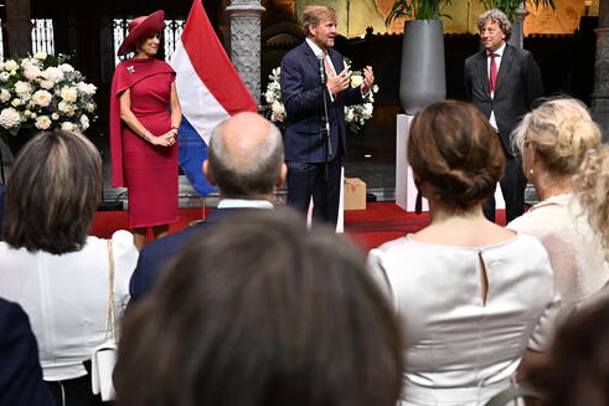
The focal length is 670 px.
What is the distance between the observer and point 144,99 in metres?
4.56

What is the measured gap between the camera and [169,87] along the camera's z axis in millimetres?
4619

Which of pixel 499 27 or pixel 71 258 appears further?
pixel 499 27

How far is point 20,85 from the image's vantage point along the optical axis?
4762mm

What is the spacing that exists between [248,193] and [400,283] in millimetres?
494

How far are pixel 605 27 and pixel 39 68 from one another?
9868 mm

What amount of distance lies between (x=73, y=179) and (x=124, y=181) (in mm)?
3065

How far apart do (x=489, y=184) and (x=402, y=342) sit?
1091 millimetres

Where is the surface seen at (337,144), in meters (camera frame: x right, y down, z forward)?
(0.24, -0.41, 4.69)

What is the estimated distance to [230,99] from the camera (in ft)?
15.9

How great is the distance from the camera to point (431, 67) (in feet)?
19.7

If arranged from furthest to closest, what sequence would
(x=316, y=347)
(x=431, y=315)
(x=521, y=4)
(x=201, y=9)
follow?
(x=521, y=4), (x=201, y=9), (x=431, y=315), (x=316, y=347)

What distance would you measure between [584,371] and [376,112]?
44.6ft

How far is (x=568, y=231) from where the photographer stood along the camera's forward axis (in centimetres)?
215

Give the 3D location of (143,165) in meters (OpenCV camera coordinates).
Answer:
(-1.12, -0.26, 4.65)

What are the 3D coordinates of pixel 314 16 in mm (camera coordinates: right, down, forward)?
(67, -1245, 4425)

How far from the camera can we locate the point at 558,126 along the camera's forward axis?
91.1 inches

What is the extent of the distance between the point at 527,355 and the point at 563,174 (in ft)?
2.44

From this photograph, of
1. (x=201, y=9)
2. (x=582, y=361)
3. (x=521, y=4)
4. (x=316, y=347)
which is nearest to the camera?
(x=582, y=361)

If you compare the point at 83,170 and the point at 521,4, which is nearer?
the point at 83,170

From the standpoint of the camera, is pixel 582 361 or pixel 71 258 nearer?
pixel 582 361

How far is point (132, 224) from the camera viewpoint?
468cm

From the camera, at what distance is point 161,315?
70cm
